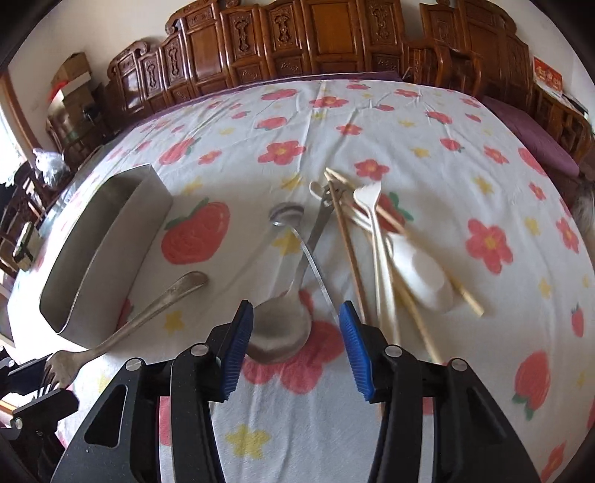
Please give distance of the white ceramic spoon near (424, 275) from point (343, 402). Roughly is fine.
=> approximately 91 mm
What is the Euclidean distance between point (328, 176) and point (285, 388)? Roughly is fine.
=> approximately 185 mm
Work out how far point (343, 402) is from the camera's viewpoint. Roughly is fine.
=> approximately 109 mm
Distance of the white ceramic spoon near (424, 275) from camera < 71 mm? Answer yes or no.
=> no
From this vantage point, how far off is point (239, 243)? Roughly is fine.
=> approximately 187 mm
